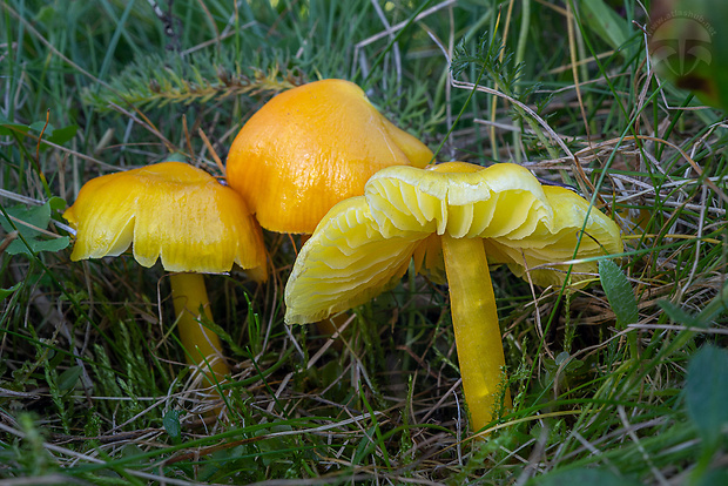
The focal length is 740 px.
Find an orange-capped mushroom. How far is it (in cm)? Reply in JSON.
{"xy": [314, 154], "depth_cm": 16.7}
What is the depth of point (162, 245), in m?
0.163
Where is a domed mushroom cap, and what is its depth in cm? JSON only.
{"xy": [433, 214], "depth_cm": 14.0}
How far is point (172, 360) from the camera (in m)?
0.189
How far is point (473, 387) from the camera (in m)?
0.154
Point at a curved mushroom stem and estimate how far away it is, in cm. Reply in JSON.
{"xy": [474, 325], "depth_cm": 15.4}
